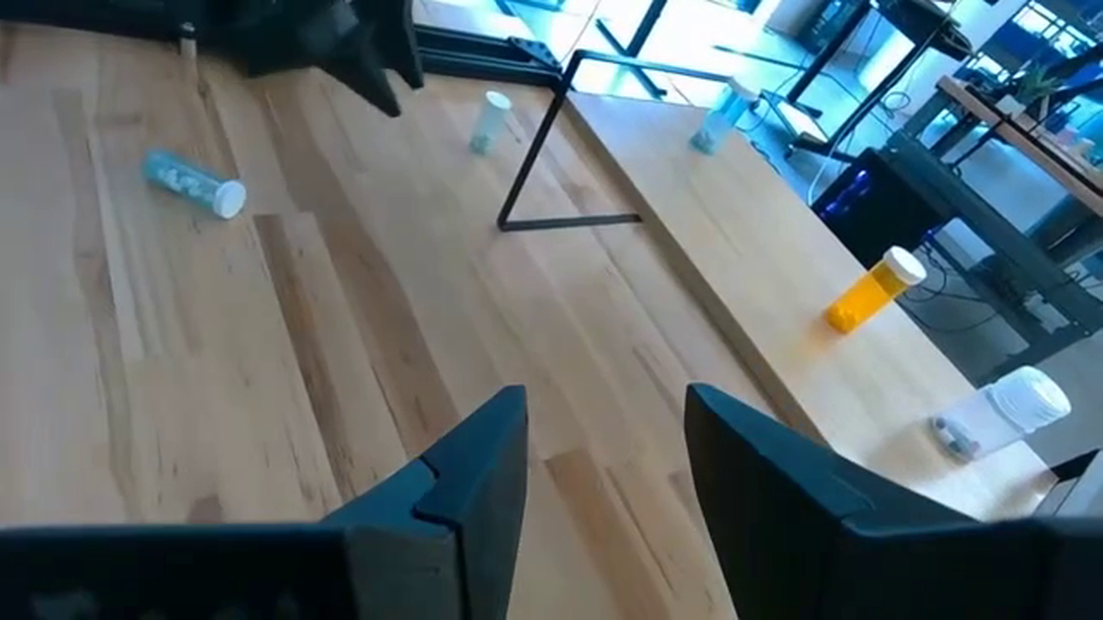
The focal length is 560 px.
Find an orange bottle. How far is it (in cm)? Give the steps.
Position in the image: (898, 272)
Endpoints: (838, 329), (914, 256)
Size in the image = sqrt((914 - 838)^2 + (329 - 256)^2) = 105 px
Physical size ≈ 6.5 cm
Depth = focal length * physical size / size in the image = 560 * 6.5 / 105 = 34.7 cm
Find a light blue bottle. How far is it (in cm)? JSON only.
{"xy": [216, 192], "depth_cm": 39.1}
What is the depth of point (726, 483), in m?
0.086
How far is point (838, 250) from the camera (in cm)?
46.0
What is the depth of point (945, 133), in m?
2.998
